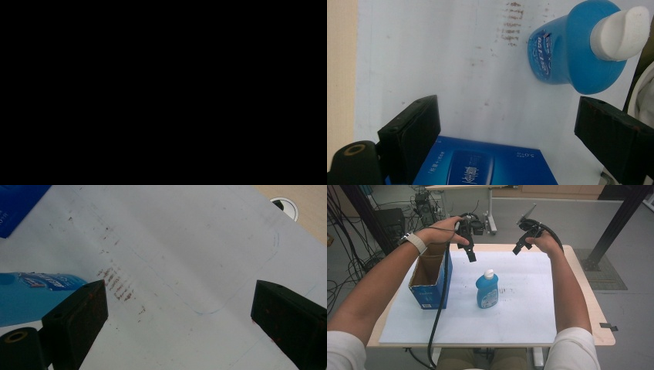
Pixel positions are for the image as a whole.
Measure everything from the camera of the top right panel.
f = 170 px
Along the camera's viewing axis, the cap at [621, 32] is 0.107 meters out.
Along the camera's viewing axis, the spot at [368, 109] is 0.312 meters out.
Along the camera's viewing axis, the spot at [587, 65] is 0.140 meters out.
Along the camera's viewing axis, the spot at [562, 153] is 0.328 meters out.
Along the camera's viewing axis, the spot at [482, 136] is 0.321 meters out.
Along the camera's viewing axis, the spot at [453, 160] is 0.252 meters out.
